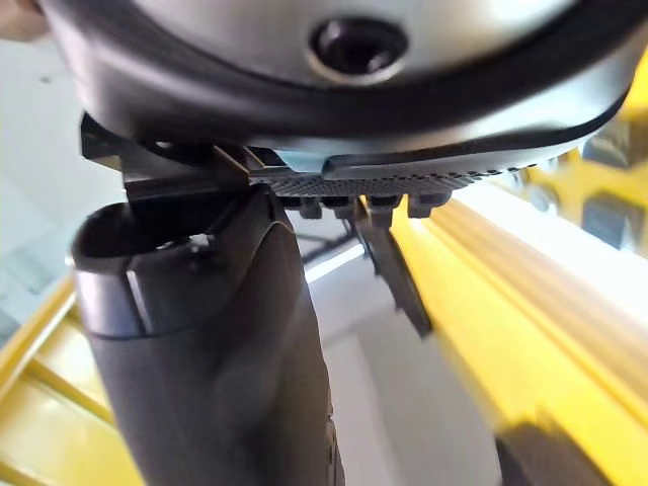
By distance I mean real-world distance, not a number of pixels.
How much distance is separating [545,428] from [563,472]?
0.032 meters

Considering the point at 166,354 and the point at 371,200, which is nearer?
the point at 166,354

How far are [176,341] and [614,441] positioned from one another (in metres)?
0.208

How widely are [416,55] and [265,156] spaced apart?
40 mm

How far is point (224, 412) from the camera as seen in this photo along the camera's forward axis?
0.171ft

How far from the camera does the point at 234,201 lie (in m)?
0.062

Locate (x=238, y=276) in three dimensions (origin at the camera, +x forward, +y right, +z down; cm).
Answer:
(5.2, -1.6, 0.5)

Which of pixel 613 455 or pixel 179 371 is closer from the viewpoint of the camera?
pixel 179 371

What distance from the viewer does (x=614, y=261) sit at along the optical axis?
0.159m

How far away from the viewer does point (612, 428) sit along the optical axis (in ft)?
0.471

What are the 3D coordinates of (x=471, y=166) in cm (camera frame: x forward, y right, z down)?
(6.8, 3.1, -1.8)

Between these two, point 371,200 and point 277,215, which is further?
point 371,200

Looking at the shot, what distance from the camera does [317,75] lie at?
4.5cm

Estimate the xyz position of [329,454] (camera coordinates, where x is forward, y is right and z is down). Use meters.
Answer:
(0.091, 0.000, 0.061)

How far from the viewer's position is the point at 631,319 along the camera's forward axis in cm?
13.8

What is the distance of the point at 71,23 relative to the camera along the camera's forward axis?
0.041 metres

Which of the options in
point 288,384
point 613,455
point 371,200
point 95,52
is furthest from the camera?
point 613,455

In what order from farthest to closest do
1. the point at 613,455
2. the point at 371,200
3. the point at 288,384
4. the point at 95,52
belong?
the point at 613,455, the point at 371,200, the point at 288,384, the point at 95,52

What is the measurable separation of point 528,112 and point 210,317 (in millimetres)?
61

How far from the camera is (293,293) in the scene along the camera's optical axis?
2.77 inches

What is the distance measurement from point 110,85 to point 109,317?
0.035 meters

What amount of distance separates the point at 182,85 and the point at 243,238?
0.99 inches

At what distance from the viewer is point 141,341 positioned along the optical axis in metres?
0.044
